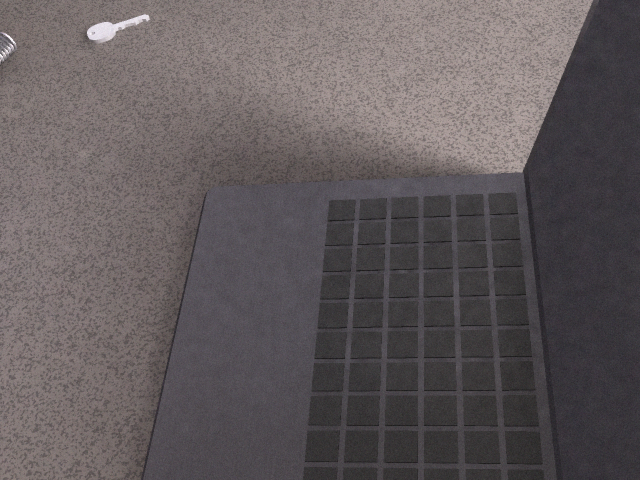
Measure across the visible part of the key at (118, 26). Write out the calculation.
Physical size ≈ 5.1 cm
Edges: (88, 37), (148, 17)
Size in the image = √((148 - 88)² + (37 - 17)²) = 63 px
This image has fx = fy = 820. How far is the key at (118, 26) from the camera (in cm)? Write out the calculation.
Distance from the camera = focal length · physical size / size in the image = 820 · 5.1 / 63 = 66.4 cm
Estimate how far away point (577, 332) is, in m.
0.363
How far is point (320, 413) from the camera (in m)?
0.407
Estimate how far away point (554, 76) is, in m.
0.556
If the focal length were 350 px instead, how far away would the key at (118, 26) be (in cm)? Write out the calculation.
Distance from the camera = focal length · physical size / size in the image = 350 · 5.1 / 63 = 28.3 cm
